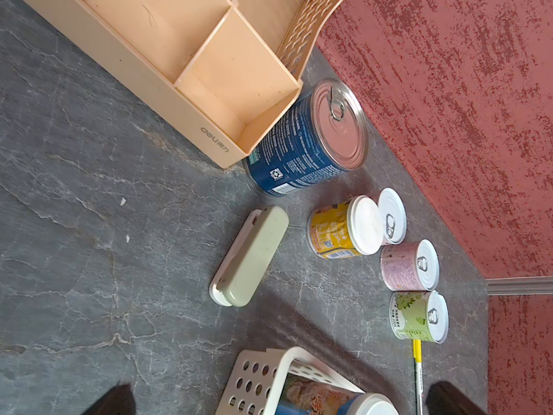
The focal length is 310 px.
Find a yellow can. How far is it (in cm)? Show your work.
Position in the image: (345, 226)
Edge pixels: (308, 239), (380, 221)
Size in pixels = sqrt((380 - 308)^2 + (239 - 221)^2) = 74 px
Actual size: about 9.1 cm
Depth = focal length * actual size / size in pixels = 310 * 9.1 / 74 = 38.1 cm
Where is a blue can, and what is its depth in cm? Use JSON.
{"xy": [312, 147], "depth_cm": 27.4}
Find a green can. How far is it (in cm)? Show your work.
Position in the image: (417, 309)
Edge pixels: (389, 314), (448, 318)
Size in pixels = sqrt((448 - 389)^2 + (318 - 314)^2) = 59 px
Actual size: about 9.5 cm
Depth = focal length * actual size / size in pixels = 310 * 9.5 / 59 = 49.9 cm
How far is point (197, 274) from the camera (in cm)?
28.9
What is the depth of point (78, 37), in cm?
23.9
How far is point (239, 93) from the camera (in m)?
0.312
